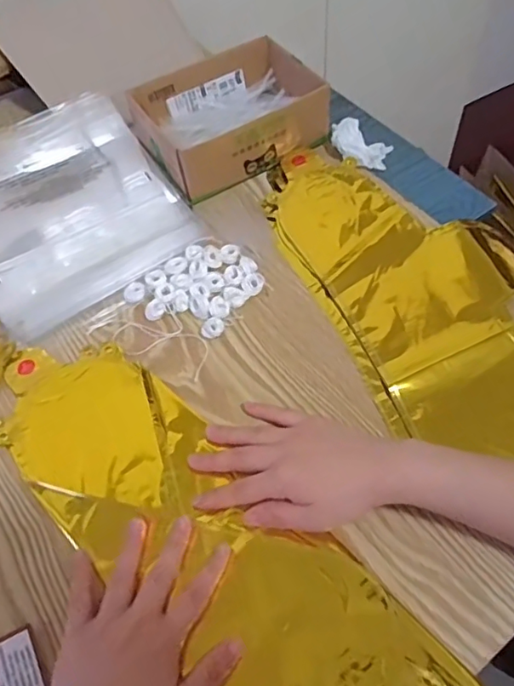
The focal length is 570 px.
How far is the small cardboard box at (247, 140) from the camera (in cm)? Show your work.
Opposite edges: (149, 153), (321, 77)
True size ≈ 20.7 cm
Apparent size = √((321 - 149)² + (153 - 77)²) = 188 px
Distance from the camera = focal length × true size / apparent size = 570 × 20.7 / 188 = 62.8 cm
